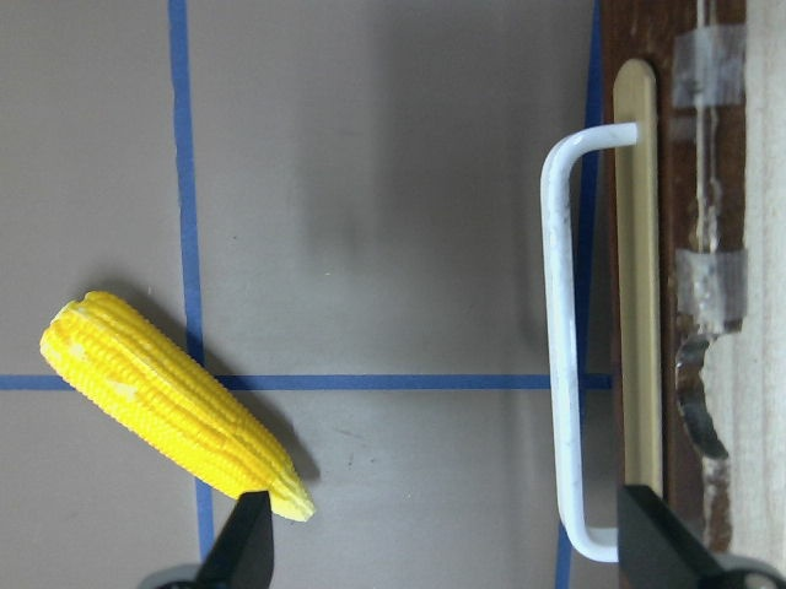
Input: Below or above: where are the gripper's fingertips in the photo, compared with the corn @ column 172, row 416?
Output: below
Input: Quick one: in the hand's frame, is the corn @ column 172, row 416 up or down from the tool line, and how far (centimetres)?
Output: down: 2.6
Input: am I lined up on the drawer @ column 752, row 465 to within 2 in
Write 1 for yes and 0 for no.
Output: 0
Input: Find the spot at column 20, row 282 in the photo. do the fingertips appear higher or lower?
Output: lower
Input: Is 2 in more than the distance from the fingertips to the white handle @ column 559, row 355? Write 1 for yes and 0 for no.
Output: 0
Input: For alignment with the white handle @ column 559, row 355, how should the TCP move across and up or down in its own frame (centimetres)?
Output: right: 4.8, up: 3.0
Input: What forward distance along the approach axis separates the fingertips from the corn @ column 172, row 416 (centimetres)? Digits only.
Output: 15.0
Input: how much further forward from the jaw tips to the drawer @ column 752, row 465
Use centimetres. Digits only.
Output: 2.6
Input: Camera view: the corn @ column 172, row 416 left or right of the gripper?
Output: left
